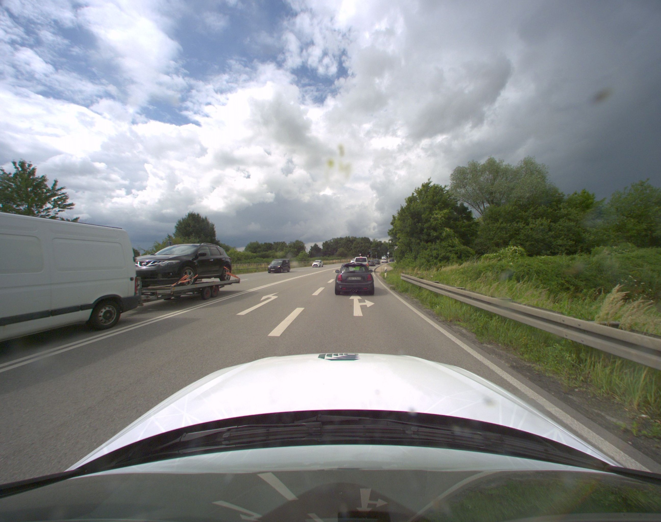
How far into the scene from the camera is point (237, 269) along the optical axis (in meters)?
12.5

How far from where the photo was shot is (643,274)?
13.9 meters

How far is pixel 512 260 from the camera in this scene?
615 inches

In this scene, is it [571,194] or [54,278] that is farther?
[571,194]

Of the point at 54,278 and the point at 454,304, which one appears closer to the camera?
the point at 54,278

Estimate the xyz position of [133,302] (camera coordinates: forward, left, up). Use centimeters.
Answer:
(638, 521, -110)

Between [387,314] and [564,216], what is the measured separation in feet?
93.6

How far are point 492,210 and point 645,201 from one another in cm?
1369

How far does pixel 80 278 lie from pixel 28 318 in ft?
3.50

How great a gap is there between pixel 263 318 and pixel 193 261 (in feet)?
14.4

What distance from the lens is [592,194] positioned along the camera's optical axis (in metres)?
32.9

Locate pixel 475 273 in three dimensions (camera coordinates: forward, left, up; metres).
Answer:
(14.18, -8.06, -0.79)

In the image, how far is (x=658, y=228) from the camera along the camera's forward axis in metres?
23.4

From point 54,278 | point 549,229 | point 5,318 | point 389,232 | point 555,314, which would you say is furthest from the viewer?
point 389,232

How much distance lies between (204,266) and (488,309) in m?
9.53

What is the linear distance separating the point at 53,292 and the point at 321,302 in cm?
648

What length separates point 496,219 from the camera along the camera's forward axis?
26.7 metres

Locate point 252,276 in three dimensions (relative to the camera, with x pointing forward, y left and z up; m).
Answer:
(24.83, 8.34, -1.68)

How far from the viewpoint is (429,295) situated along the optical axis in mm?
8918

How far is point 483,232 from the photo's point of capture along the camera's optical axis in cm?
3010

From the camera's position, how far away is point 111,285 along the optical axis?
5769mm

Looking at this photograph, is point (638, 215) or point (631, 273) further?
point (638, 215)

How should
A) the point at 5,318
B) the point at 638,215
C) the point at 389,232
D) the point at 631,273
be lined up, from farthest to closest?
the point at 389,232, the point at 638,215, the point at 631,273, the point at 5,318
